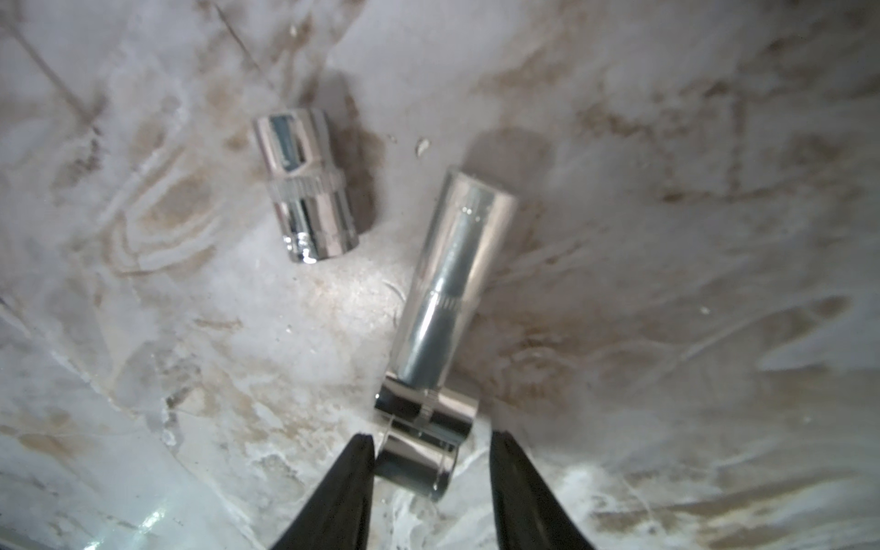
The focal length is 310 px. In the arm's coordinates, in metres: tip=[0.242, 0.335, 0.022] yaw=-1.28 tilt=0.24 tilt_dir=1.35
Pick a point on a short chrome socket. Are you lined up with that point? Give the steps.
Short chrome socket: at (415, 461)
Where the gripper would land: (435, 449)
Error right in the image: about -0.003 m
Error up in the image: about 0.007 m, after correcting for the viewing angle (in raw pixels, the point is below the landing spot)
Image right, in the arm's axes = (cos(yaw), sin(yaw)) = (cos(-1.28), sin(-1.28)) = (0.287, -0.958)
Image up, in the arm's axes = (-sin(yaw), cos(yaw)) = (0.958, 0.287)
Move = error right * image right + error up * image up = -0.003 * (0.287, -0.958) + 0.007 * (0.958, 0.287) = (0.006, 0.005) m
New position = tip + move = (0.242, 0.335) + (0.006, 0.005) = (0.248, 0.340) m
Length of the move = sqrt(0.006^2 + 0.005^2) = 0.008 m
Lined up (within 0.02 m)? 0.008 < 0.02, so yes
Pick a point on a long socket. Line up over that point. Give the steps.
Long socket: at (452, 281)
Where the gripper would land: (435, 449)
Error right in the image: about 0.005 m
Error up in the image: about 0.055 m
Image right, in the arm's axes = (cos(yaw), sin(yaw)) = (cos(-1.28), sin(-1.28)) = (0.287, -0.958)
Image up, in the arm's axes = (-sin(yaw), cos(yaw)) = (0.958, 0.287)
Move = error right * image right + error up * image up = 0.005 * (0.287, -0.958) + 0.055 * (0.958, 0.287) = (0.054, 0.011) m
New position = tip + move = (0.242, 0.335) + (0.054, 0.011) = (0.296, 0.346) m
Length of the move = sqrt(0.054^2 + 0.011^2) = 0.055 m
Already lined up (within 0.02 m)? 0.055 >= 0.02, so no
